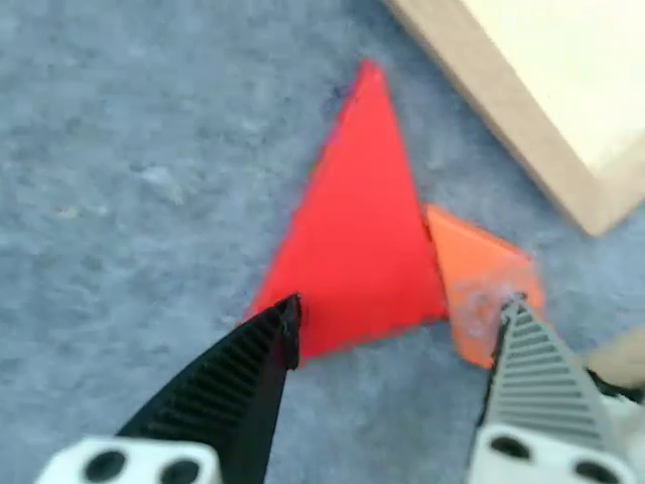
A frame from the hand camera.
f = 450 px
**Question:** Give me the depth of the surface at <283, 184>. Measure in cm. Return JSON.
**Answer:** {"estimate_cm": 10.8}

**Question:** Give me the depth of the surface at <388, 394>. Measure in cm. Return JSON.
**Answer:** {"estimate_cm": 14.1}

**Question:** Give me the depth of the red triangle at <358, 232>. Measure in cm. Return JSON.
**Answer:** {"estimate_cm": 11.5}

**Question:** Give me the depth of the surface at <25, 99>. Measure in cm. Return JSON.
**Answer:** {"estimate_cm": 9.4}

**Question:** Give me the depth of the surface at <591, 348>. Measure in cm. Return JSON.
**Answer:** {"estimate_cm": 14.1}

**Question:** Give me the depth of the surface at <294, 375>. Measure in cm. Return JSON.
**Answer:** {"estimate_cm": 13.4}

